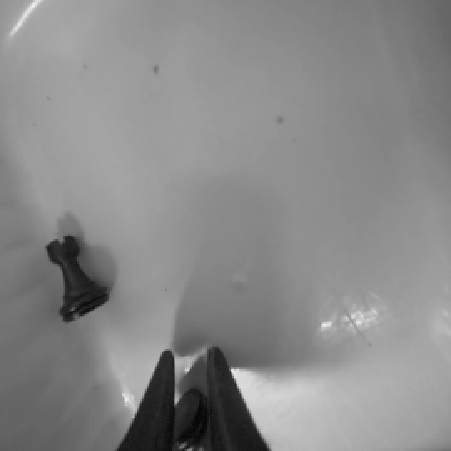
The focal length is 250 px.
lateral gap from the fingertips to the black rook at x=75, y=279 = 42 mm to the left.
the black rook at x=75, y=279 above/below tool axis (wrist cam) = 25 mm up.
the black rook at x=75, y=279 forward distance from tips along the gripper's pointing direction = 16 mm.
